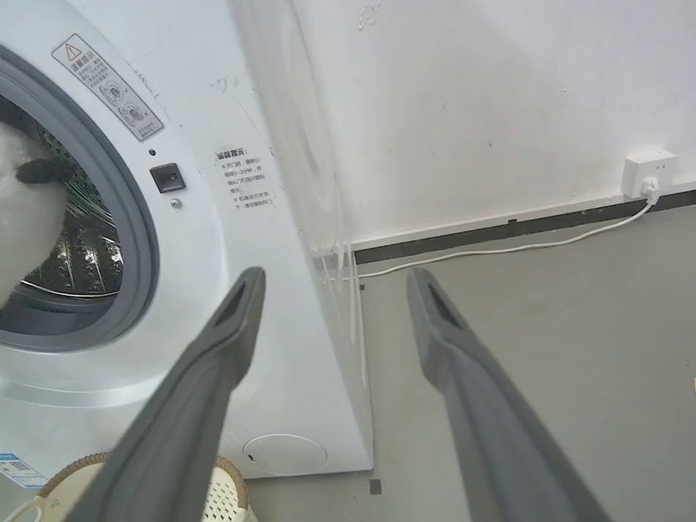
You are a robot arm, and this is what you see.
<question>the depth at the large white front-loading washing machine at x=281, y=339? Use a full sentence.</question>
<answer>From where the picture was taken, the large white front-loading washing machine at x=281, y=339 is about 35.3cm away.</answer>
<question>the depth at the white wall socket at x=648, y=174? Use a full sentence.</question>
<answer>From where the picture was taken, the white wall socket at x=648, y=174 is about 80.5cm away.</answer>
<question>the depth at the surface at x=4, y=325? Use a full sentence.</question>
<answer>From where the picture was taken, the surface at x=4, y=325 is about 38.4cm away.</answer>
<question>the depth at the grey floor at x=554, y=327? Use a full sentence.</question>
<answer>From where the picture was taken, the grey floor at x=554, y=327 is about 67.5cm away.</answer>
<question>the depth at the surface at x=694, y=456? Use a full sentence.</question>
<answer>From where the picture was taken, the surface at x=694, y=456 is about 46.4cm away.</answer>
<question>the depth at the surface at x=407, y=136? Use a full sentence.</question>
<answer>From where the picture was taken, the surface at x=407, y=136 is about 78.1cm away.</answer>
